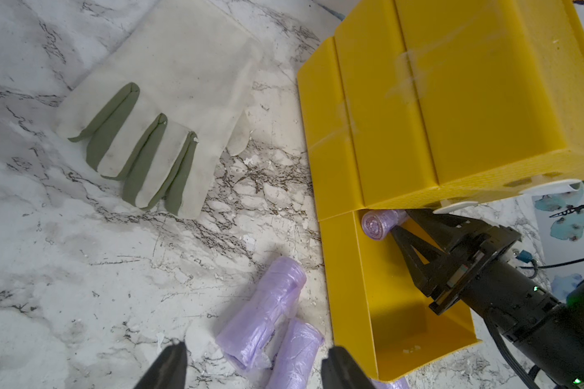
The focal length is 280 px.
Shifting my gaze from the purple roll to the pale glove in this shot, do my eyes move left or right?
Left
Would turning the camera to the right make the pale glove drift toward the edge of the frame?
Yes
Trimming the picture strip by strip from its top, does the purple roll survive longer than the pale glove?
Yes
